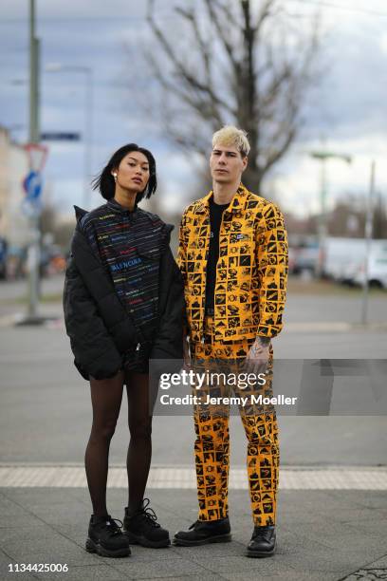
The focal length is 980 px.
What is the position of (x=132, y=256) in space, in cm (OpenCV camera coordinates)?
(-28, -16, 453)

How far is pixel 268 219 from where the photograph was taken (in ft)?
14.9

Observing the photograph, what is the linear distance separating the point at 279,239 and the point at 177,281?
0.51 metres

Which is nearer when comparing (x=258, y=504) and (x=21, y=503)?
(x=258, y=504)

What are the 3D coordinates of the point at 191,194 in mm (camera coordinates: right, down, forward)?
(-162, -6596, 67375)

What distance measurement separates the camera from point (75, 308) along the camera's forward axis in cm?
444

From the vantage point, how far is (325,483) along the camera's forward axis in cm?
621

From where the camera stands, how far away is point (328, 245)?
57.9 m

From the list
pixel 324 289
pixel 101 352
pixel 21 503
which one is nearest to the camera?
pixel 101 352

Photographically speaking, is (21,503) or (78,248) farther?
(21,503)

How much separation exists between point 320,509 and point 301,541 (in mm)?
746

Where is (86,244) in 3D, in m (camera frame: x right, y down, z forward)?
(-0.49, -0.21, 4.48)

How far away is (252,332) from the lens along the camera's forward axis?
15.0 feet

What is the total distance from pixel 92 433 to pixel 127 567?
649 millimetres

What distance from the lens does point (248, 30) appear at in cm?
3222

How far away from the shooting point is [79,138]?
22.3 m

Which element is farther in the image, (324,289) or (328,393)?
(324,289)

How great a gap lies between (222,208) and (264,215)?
0.76 ft

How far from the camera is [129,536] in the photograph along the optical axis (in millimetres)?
4676

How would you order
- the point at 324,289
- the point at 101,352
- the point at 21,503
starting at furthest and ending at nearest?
the point at 324,289
the point at 21,503
the point at 101,352

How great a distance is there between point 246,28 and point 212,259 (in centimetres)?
2893

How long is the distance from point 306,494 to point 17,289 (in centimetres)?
3836

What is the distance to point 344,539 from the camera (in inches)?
189
